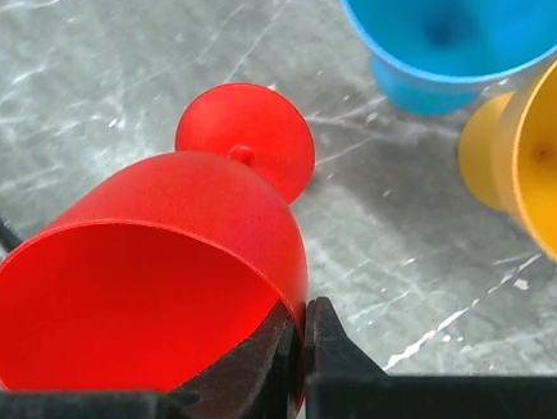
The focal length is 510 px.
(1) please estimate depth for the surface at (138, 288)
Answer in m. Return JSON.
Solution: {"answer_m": 0.185}
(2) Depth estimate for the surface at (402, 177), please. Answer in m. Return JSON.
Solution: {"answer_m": 0.318}
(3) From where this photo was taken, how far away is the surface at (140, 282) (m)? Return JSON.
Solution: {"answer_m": 0.186}
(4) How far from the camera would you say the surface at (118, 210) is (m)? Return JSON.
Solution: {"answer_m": 0.119}
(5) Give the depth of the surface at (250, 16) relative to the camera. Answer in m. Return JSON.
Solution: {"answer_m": 0.327}
